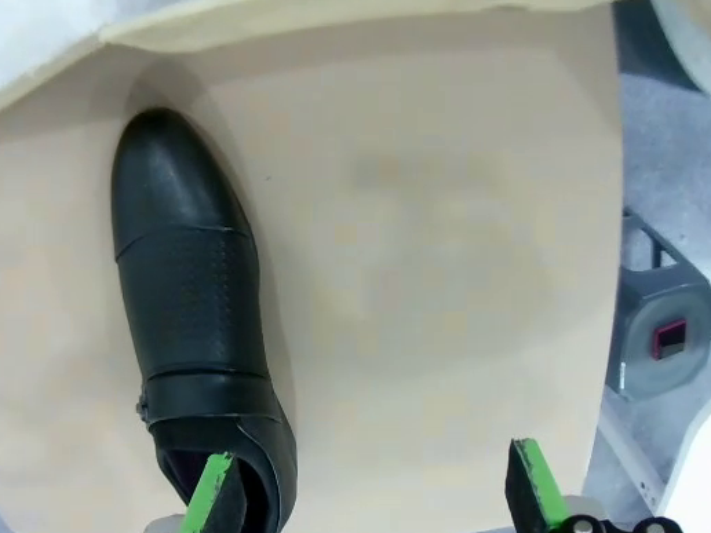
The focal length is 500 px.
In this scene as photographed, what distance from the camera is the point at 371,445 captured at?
35.8cm

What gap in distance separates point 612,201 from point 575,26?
114 mm

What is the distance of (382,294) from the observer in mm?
315

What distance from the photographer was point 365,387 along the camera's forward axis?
34.0 cm

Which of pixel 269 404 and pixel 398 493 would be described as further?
pixel 398 493

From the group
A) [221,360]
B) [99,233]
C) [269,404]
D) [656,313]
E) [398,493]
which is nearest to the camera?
[221,360]

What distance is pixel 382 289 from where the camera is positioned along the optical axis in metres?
0.31

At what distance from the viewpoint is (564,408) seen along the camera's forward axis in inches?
13.88

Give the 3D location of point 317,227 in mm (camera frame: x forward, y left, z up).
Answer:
(298, 23, 23)

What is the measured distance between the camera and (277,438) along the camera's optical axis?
270mm

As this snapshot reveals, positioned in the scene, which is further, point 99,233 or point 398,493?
point 398,493

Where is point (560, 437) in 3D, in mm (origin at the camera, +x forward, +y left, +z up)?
(363, -167, -135)

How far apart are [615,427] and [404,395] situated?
54.1cm

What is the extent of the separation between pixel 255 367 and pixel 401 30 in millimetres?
202

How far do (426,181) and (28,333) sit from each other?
30.8cm

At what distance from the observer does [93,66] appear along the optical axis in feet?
0.84

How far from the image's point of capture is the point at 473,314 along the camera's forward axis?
321 mm

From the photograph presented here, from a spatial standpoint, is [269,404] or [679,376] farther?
[679,376]

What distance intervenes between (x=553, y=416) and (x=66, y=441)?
0.40 m

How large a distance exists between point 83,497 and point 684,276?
3.480 ft

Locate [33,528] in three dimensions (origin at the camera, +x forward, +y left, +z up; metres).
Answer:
(0.402, 0.345, -0.276)

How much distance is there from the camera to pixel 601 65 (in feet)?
0.87

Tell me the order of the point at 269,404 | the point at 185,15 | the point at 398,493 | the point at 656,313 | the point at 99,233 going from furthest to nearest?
the point at 656,313 → the point at 398,493 → the point at 99,233 → the point at 269,404 → the point at 185,15
